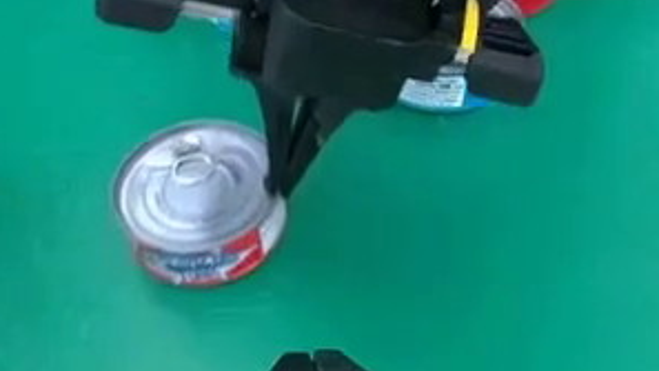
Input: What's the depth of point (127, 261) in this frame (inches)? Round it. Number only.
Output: 14
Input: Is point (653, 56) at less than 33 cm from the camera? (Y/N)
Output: N
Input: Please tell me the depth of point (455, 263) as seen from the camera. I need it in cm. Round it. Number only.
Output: 36
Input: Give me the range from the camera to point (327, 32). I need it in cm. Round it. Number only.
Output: 22
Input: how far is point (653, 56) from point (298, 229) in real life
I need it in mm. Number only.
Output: 238
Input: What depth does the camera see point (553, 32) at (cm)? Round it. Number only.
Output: 47
